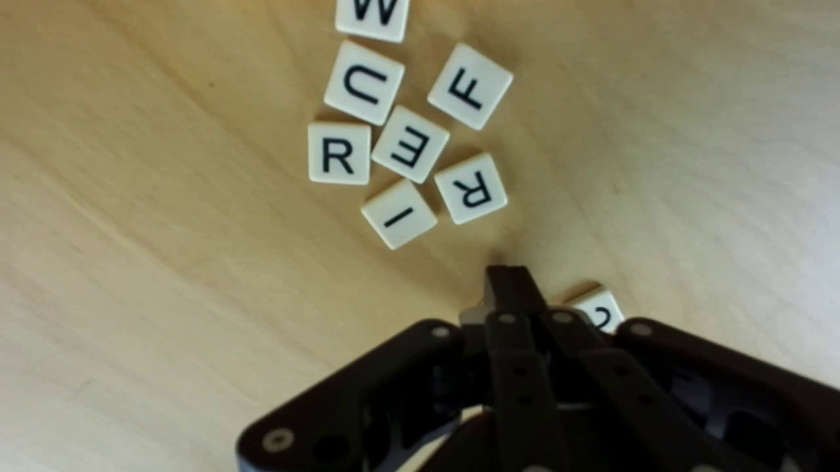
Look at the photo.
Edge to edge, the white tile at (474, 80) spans 1.9 centimetres.
